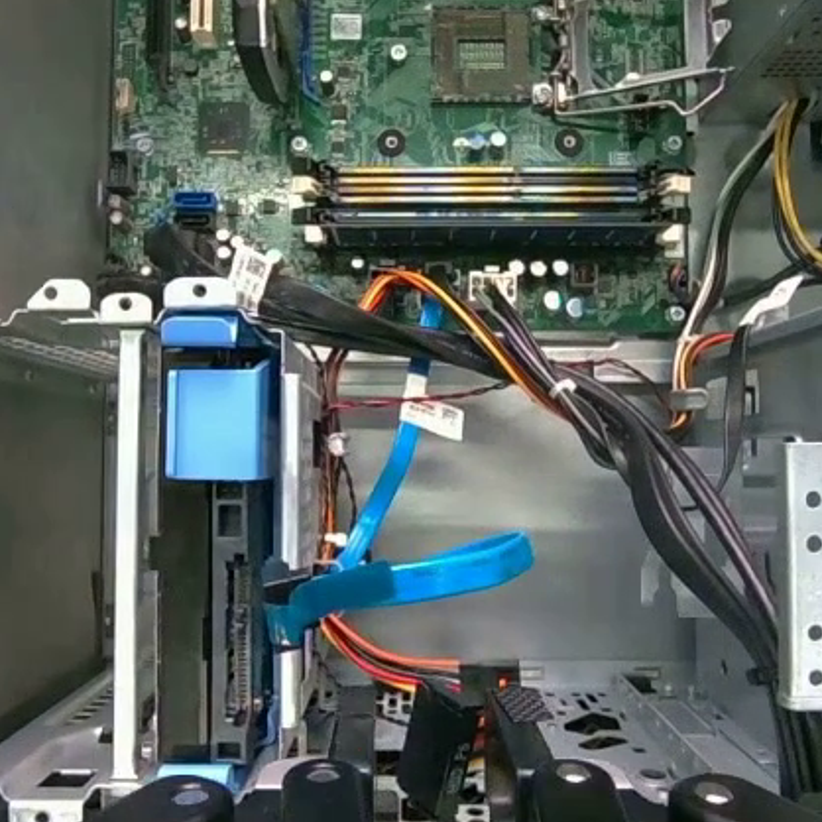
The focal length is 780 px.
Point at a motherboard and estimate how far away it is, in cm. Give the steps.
Location: (331, 107)
Edges: (113, 138), (689, 138)
Size in pixels = 689 - 113 = 576 px
True size ≈ 24.3 cm
Distance = focal length × true size / size in pixels = 780 × 24.3 / 576 = 32.9 cm
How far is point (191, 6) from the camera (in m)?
0.32
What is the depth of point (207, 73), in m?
0.33
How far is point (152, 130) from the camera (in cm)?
33.1
